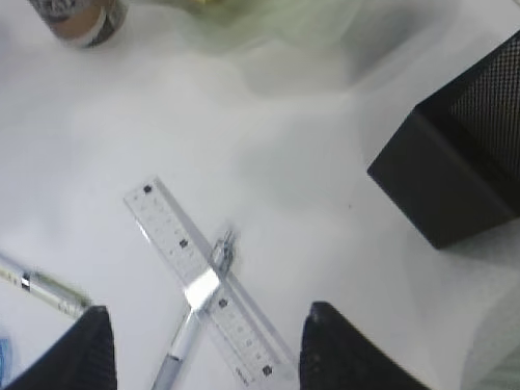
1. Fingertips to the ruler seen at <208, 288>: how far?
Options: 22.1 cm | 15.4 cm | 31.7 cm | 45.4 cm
22.1 cm
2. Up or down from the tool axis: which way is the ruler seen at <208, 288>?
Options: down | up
down
